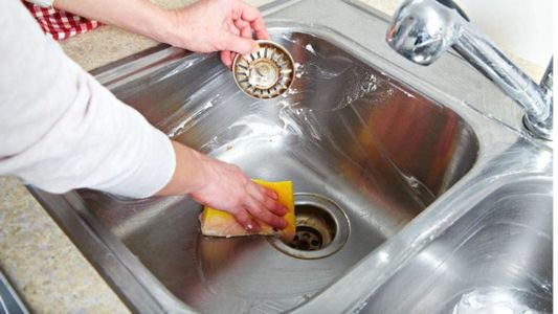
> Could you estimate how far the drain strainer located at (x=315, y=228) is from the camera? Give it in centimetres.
Around 99.9 cm.
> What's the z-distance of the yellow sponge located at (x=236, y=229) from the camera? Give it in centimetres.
Maybe 92.2 cm.
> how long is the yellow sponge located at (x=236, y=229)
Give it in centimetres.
Roughly 11.1 cm.
